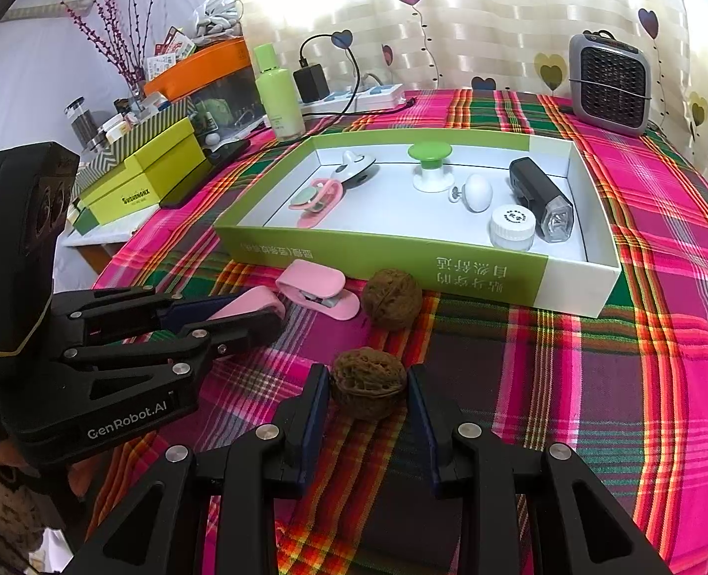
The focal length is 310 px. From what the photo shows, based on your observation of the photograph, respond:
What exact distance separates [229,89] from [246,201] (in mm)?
487

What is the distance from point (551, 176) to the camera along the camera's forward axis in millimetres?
199

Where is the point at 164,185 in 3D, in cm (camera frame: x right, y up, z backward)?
(-30.9, 16.6, -40.8)

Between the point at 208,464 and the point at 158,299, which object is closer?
the point at 208,464

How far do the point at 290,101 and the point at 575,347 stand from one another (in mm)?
427

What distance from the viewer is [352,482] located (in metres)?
0.103

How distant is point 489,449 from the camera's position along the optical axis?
0.211 feet

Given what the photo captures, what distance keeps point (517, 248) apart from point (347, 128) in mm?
296

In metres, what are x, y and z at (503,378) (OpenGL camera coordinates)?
(0.064, -0.039, -0.116)

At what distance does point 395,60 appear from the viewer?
1.484 ft

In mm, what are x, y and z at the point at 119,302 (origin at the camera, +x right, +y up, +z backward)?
(-126, -7, -128)

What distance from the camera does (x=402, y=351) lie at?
0.454 feet

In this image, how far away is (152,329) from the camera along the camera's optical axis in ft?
0.464

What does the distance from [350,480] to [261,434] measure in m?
0.052

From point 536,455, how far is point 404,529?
0.058m

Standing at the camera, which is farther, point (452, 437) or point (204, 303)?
point (204, 303)

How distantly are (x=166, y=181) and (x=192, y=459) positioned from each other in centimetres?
49.0

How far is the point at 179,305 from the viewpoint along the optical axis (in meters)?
0.142

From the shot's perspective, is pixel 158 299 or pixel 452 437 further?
pixel 158 299

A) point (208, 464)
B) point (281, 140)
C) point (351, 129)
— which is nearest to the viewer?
point (208, 464)

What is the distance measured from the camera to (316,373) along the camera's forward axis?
10.8 cm

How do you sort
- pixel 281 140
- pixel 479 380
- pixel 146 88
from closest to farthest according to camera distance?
pixel 479 380 < pixel 281 140 < pixel 146 88

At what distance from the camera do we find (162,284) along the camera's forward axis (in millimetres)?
235
